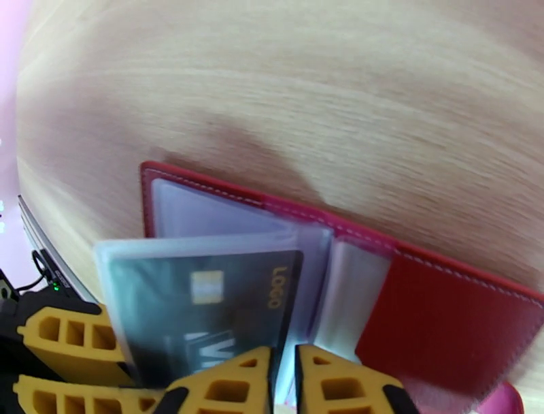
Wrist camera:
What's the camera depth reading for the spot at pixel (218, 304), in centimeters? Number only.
8.0
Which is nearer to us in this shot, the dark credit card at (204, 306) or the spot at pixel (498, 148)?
spot at pixel (498, 148)
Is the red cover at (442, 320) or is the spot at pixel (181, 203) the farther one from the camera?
spot at pixel (181, 203)
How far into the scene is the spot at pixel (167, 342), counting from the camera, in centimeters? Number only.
7.6
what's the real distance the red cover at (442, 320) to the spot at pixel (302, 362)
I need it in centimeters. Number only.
4.3
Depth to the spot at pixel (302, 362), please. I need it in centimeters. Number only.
7.6
